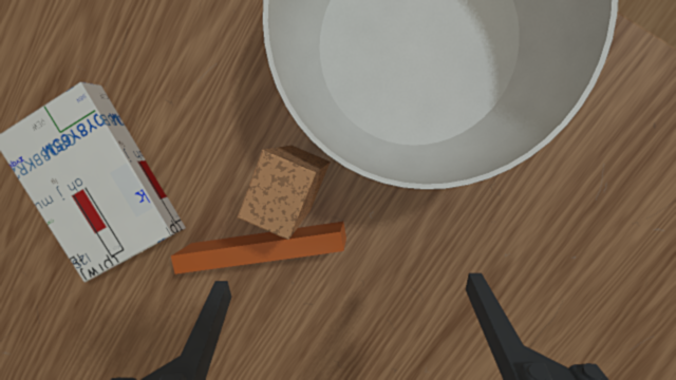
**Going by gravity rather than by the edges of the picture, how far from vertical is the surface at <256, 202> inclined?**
90°

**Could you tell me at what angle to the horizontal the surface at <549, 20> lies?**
67°

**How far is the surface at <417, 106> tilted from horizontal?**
0°

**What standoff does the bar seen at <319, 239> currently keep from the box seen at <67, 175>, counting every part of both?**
0.4 in

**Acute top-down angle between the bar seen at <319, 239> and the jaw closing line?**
8°

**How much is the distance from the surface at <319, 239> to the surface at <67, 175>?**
6.1 in

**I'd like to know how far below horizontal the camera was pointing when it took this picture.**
80°

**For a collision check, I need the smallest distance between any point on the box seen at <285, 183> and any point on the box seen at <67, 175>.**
2.4 in

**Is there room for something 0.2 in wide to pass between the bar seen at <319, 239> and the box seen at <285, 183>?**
yes

